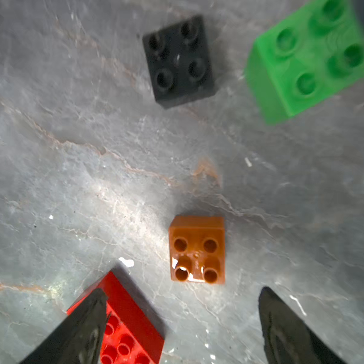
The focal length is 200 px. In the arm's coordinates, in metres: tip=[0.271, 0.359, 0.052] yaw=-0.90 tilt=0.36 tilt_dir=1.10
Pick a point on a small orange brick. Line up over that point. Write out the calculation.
Small orange brick: at (196, 248)
Where the gripper would land: (189, 273)
Offset right in the picture ≈ 0.004 m
Offset up in the picture ≈ 0.013 m
Picture right, in the arm's axes = (cos(yaw), sin(yaw)) = (cos(-0.90), sin(-0.90)) = (0.622, -0.783)
Picture up, in the arm's axes = (-sin(yaw), cos(yaw)) = (0.783, 0.622)
Move = offset right * picture right + offset up * picture up = 0.004 * (0.622, -0.783) + 0.013 * (0.783, 0.622) = (0.013, 0.005) m
Goal = tip + move = (0.271, 0.359) + (0.013, 0.005) = (0.284, 0.364) m
Length of the move = sqrt(0.013^2 + 0.005^2) = 0.014 m
Lined up before the move (within 0.02 m)? 0.014 < 0.02, so yes
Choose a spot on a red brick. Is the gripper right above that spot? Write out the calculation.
Red brick: at (130, 330)
Where the gripper would land: (189, 273)
Offset right in the picture ≈ -0.039 m
Offset up in the picture ≈ -0.046 m
Picture right, in the arm's axes = (cos(yaw), sin(yaw)) = (cos(-0.90), sin(-0.90)) = (0.622, -0.783)
Picture up, in the arm's axes = (-sin(yaw), cos(yaw)) = (0.783, 0.622)
Move = offset right * picture right + offset up * picture up = -0.039 * (0.622, -0.783) + (-0.046) * (0.783, 0.622) = (-0.060, 0.002) m
Goal = tip + move = (0.271, 0.359) + (-0.060, 0.002) = (0.211, 0.361) m
Length of the move = sqrt((-0.060)^2 + 0.002^2) = 0.060 m
Lined up (within 0.02 m)? 0.060 >= 0.02, so no
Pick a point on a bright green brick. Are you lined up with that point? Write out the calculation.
Bright green brick: at (310, 59)
Where the gripper would land: (189, 273)
Offset right in the picture ≈ 0.047 m
Offset up in the picture ≈ 0.094 m
Picture right, in the arm's axes = (cos(yaw), sin(yaw)) = (cos(-0.90), sin(-0.90)) = (0.622, -0.783)
Picture up, in the arm's axes = (-sin(yaw), cos(yaw)) = (0.783, 0.622)
Move = offset right * picture right + offset up * picture up = 0.047 * (0.622, -0.783) + 0.094 * (0.783, 0.622) = (0.103, 0.022) m
Goal = tip + move = (0.271, 0.359) + (0.103, 0.022) = (0.374, 0.381) m
Length of the move = sqrt(0.103^2 + 0.022^2) = 0.105 m
Lined up (within 0.02 m)? 0.105 >= 0.02, so no
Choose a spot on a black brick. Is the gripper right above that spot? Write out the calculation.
Black brick: at (179, 59)
Where the gripper would land: (189, 273)
Offset right in the picture ≈ -0.005 m
Offset up in the picture ≈ 0.105 m
Picture right, in the arm's axes = (cos(yaw), sin(yaw)) = (cos(-0.90), sin(-0.90)) = (0.622, -0.783)
Picture up, in the arm's axes = (-sin(yaw), cos(yaw)) = (0.783, 0.622)
Move = offset right * picture right + offset up * picture up = -0.005 * (0.622, -0.783) + 0.105 * (0.783, 0.622) = (0.079, 0.069) m
Goal = tip + move = (0.271, 0.359) + (0.079, 0.069) = (0.350, 0.428) m
Length of the move = sqrt(0.079^2 + 0.069^2) = 0.105 m
Lined up (within 0.02 m)? 0.105 >= 0.02, so no
